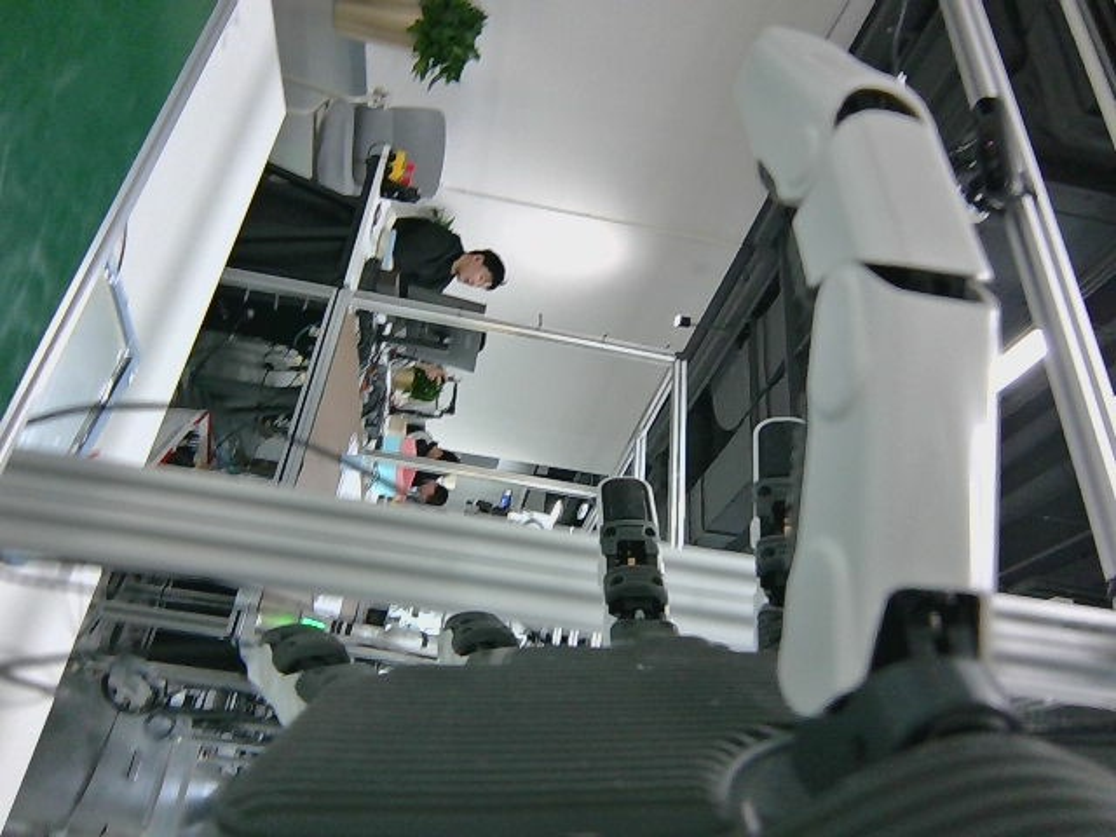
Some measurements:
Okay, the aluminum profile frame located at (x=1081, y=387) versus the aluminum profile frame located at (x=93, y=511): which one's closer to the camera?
aluminum profile frame located at (x=93, y=511)
